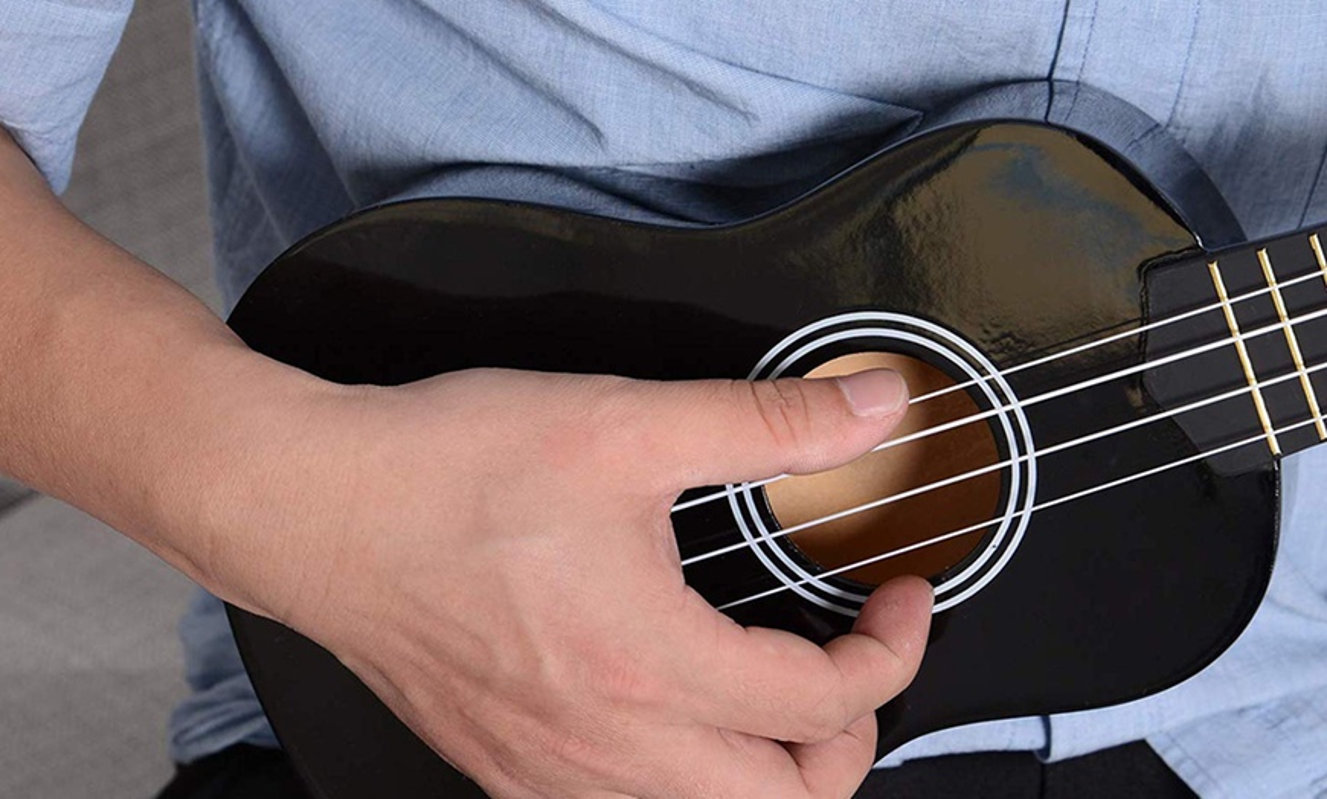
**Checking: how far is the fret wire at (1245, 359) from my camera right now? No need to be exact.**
49 cm

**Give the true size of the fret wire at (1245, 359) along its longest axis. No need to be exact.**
5 cm

